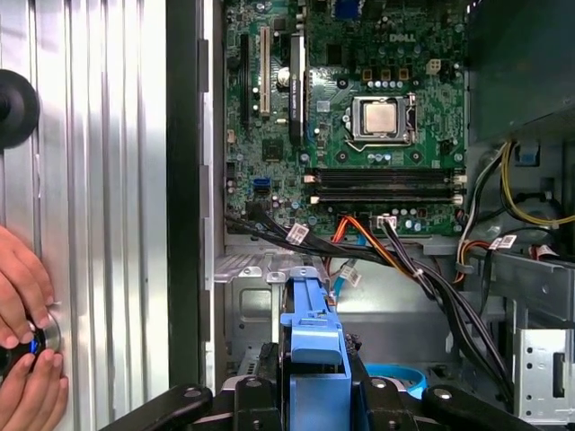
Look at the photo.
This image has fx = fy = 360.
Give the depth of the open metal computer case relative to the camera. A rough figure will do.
Somewhere near 388 mm.
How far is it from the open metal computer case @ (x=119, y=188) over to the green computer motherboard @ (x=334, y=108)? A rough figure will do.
Around 247 mm.
